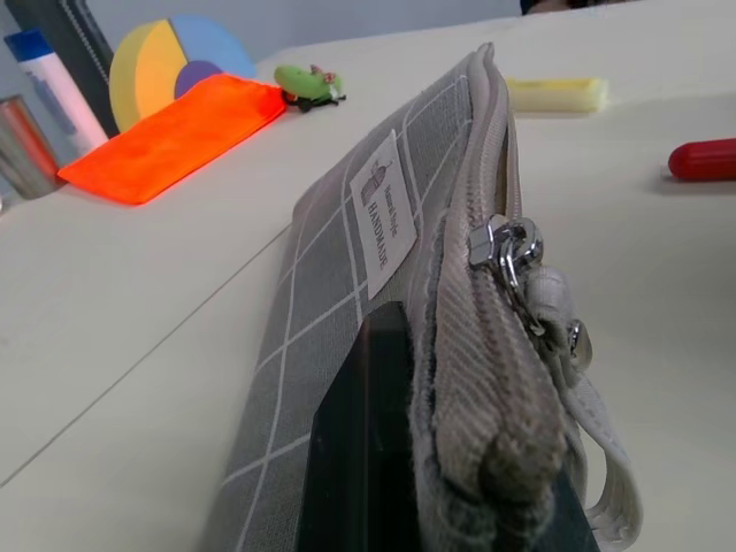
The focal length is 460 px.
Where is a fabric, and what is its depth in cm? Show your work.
Position in the image: (225, 108)
Edges: (92, 193), (265, 84)
Span in pixels = √((265 - 92)² + (193 - 84)²) = 204 px
True span ≈ 20.0 cm
Depth = focal length · true span / span in pixels = 460 · 20.0 / 204 = 45.1 cm
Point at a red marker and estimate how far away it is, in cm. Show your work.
Position in the image: (696, 160)
Edges: (702, 142), (702, 179)
Span in pixels = 179 - 142 = 37 px
True span ≈ 1.7 cm
Depth = focal length · true span / span in pixels = 460 · 1.7 / 37 = 21.1 cm
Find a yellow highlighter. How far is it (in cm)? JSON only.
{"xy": [560, 94], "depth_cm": 30.1}
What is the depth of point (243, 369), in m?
0.181
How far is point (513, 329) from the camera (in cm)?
6.2
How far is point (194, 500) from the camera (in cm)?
13.8
